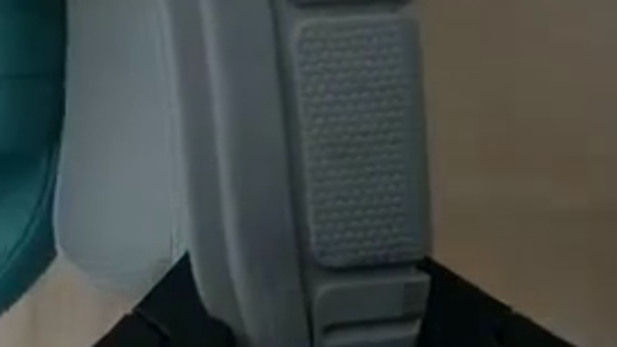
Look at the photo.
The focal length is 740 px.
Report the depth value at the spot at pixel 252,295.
Roughly 73 mm from the viewpoint.
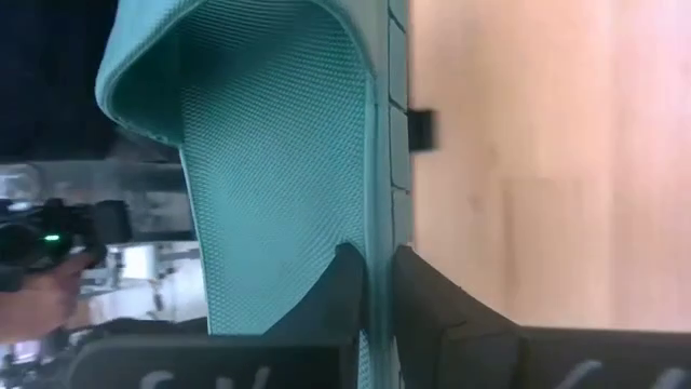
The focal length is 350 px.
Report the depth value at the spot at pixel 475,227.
Roughly 196 mm from the viewpoint.
